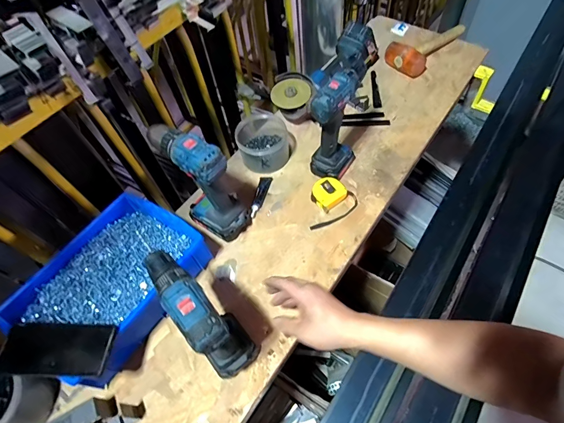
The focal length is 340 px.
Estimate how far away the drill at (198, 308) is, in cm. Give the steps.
Edges: (144, 259), (250, 364)
Real span ≈ 21.9 cm
Span in pixels = √((250 - 144)² + (364 - 259)²) = 149 px
Distance from the camera = focal length × real span / span in pixels = 340 × 21.9 / 149 = 50.0 cm
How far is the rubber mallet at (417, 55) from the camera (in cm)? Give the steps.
Edges: (385, 52), (463, 31)
Real span ≈ 23.4 cm
Span in pixels = √((463 - 385)² + (52 - 31)²) = 81 px
Distance from the camera = focal length × real span / span in pixels = 340 × 23.4 / 81 = 98.2 cm
